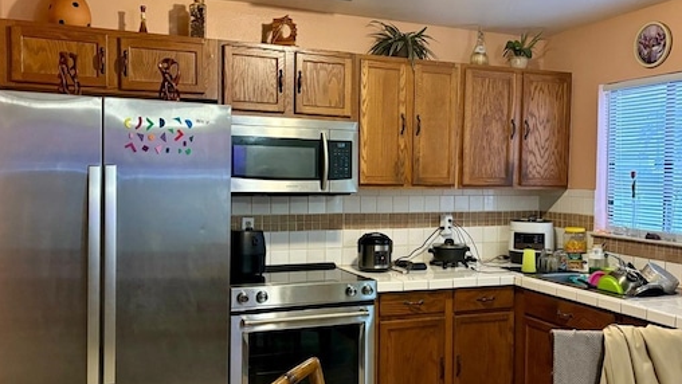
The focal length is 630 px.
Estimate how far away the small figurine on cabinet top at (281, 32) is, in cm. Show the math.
Edges: (261, 30), (297, 30)
True size ≈ 20.0 cm
Size in the image = 297 − 261 = 36 px
Distance = focal length × true size / size in the image = 630 × 20.0 / 36 = 350.0 cm
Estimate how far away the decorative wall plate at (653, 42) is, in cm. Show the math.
Edges: (653, 21), (653, 68)
True size ≈ 26.5 cm
Size in the image = 68 − 21 = 47 px
Distance = focal length × true size / size in the image = 630 × 26.5 / 47 = 355.2 cm
